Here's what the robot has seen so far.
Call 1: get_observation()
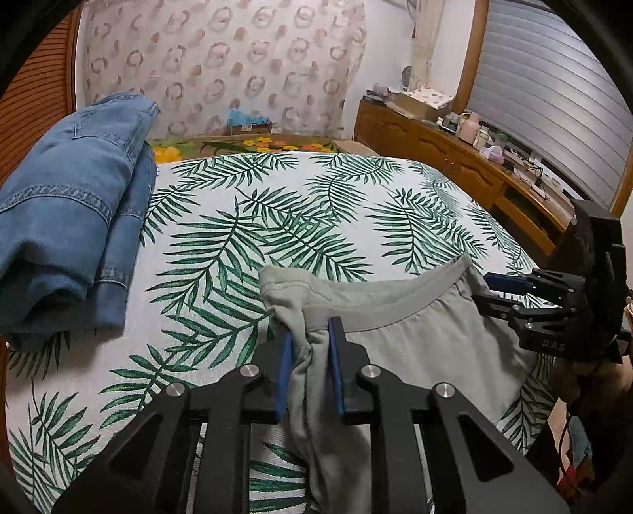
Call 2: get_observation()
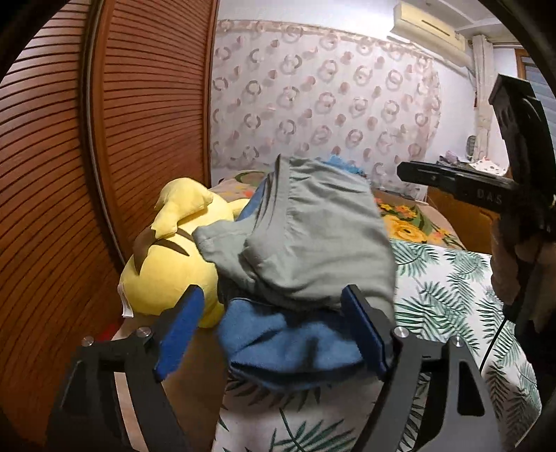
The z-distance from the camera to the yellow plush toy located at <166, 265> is thirty-four centimetres.
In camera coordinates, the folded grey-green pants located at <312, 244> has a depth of seventeen centimetres.
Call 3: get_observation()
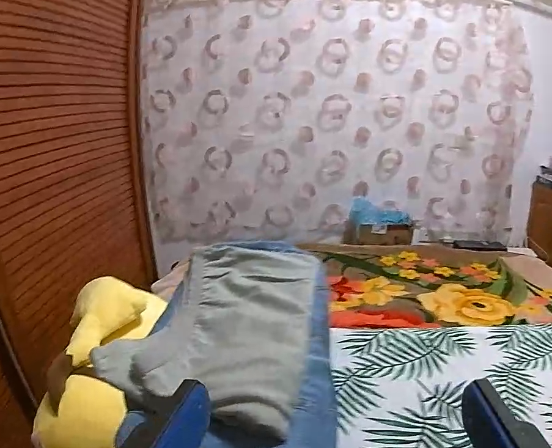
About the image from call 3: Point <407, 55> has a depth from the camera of one hundred eighty-one centimetres.
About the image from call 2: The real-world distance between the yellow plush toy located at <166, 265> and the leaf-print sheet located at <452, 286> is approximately fifty centimetres.
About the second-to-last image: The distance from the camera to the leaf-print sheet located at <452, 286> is twenty-seven centimetres.
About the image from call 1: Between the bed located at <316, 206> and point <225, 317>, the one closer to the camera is point <225, 317>.
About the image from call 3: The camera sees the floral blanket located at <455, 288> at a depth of one hundred ten centimetres.
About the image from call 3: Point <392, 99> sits one hundred eighty-eight centimetres from the camera.
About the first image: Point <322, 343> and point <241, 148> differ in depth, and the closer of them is point <322, 343>.
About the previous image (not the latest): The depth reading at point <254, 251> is fourteen centimetres.
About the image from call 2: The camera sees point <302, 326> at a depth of twelve centimetres.
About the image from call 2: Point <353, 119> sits one hundred sixty-six centimetres from the camera.
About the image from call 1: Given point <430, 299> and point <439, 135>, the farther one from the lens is point <439, 135>.
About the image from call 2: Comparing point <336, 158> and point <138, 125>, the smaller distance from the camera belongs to point <138, 125>.
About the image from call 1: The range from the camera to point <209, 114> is one hundred forty-six centimetres.
